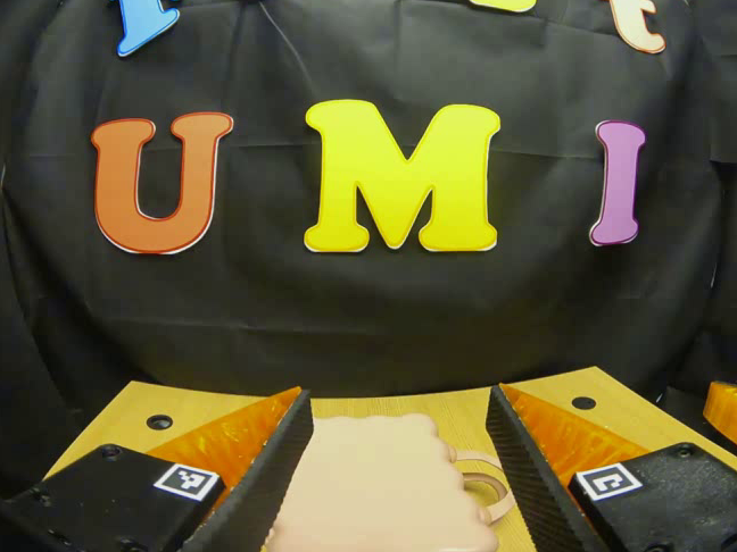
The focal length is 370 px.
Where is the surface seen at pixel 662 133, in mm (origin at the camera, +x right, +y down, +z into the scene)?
(647, -344, 539)

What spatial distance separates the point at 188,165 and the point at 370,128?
0.324 m

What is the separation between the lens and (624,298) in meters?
0.653

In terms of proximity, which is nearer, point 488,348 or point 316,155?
point 316,155

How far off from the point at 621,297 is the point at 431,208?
0.494 meters

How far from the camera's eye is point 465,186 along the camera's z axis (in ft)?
1.856

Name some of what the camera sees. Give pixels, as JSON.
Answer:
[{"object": "suitcase", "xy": [380, 507]}]

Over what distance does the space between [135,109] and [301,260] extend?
0.470 metres

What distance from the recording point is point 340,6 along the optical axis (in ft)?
1.546

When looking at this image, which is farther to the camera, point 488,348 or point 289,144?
point 488,348

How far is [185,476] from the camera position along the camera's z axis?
0.234 ft

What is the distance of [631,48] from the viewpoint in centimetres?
48.1

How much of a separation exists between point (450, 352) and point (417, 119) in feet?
1.585

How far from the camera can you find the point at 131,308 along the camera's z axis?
60.1 centimetres

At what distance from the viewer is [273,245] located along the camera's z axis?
23.11 inches

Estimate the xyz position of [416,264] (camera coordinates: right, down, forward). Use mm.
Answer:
(81, -22, 601)

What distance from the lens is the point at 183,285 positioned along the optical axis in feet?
1.966
